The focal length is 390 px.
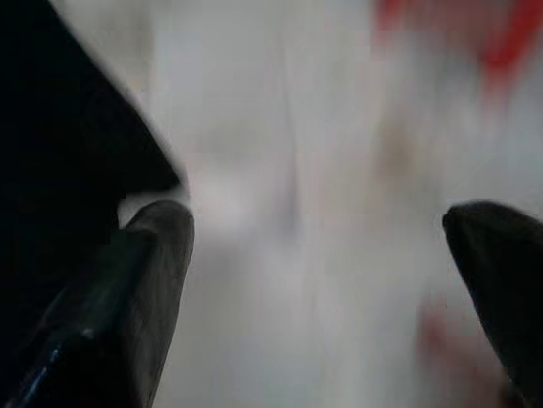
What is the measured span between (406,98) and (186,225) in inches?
30.02

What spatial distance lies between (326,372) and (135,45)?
0.77 m

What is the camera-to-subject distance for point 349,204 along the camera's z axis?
72.6 centimetres

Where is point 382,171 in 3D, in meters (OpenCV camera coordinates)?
(0.210, -0.062, 0.737)

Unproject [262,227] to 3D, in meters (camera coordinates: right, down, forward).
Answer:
(-0.016, 0.043, 0.713)

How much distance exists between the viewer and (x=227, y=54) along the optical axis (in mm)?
817

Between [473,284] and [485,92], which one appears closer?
[473,284]

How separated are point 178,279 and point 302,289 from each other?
24.13 inches

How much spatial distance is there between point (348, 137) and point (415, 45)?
0.809ft

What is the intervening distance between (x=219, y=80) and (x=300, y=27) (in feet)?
0.69

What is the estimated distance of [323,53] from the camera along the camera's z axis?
79.6 centimetres

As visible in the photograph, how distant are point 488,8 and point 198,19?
0.62m

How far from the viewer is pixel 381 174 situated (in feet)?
2.42

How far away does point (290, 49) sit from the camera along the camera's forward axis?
805mm

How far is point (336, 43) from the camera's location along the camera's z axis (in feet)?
2.62

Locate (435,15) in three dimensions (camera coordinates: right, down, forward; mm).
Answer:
(345, -395, 805)

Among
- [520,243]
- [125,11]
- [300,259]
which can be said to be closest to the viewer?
[520,243]

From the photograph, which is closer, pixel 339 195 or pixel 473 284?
pixel 473 284

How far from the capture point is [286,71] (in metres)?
0.79

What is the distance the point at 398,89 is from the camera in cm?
76.9

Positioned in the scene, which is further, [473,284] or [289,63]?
[289,63]

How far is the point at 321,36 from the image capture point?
0.81 metres

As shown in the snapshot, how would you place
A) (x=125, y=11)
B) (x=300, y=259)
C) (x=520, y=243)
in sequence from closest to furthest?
(x=520, y=243) < (x=300, y=259) < (x=125, y=11)
